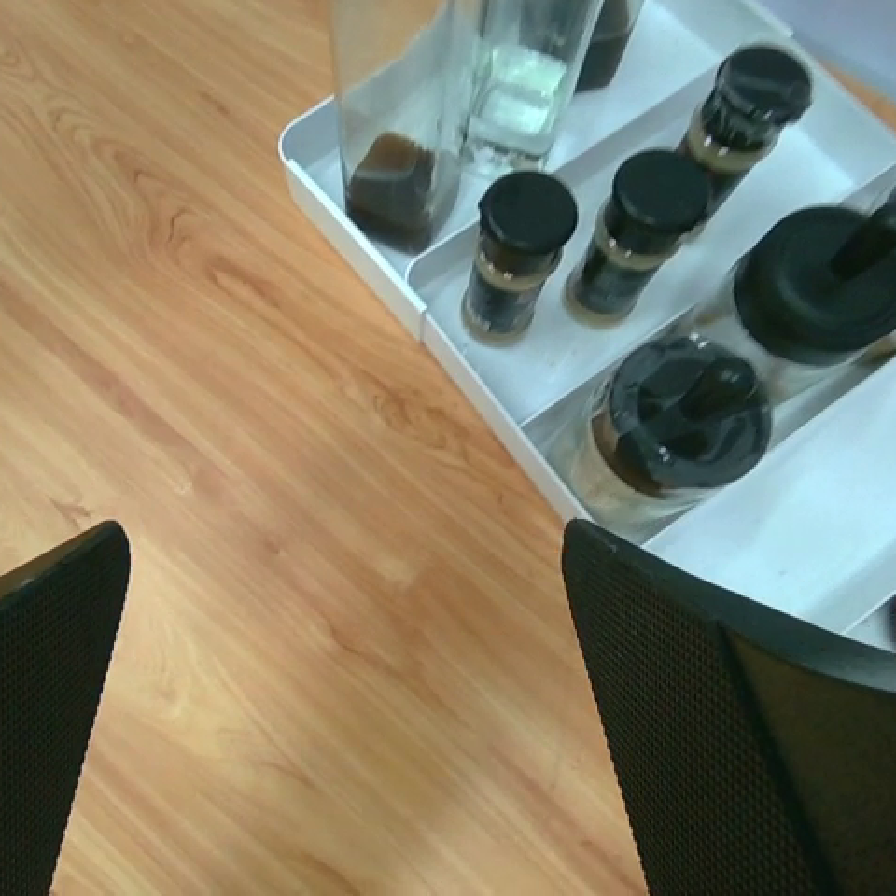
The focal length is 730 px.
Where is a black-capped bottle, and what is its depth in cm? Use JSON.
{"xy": [760, 94], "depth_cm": 31.0}
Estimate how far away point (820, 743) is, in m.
0.069
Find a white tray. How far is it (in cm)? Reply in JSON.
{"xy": [831, 564], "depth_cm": 35.9}
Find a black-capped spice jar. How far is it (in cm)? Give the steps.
Position in the image: (529, 210)
Opposite edges: (477, 251), (556, 265)
Apparent size = √((556 - 477)² + (265 - 251)²) = 80 px
True size ≈ 3.5 cm
Distance from the camera = focal length · true size / apparent size = 730 · 3.5 / 80 = 31.9 cm
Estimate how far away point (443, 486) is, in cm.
38.5
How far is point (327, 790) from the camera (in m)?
0.349
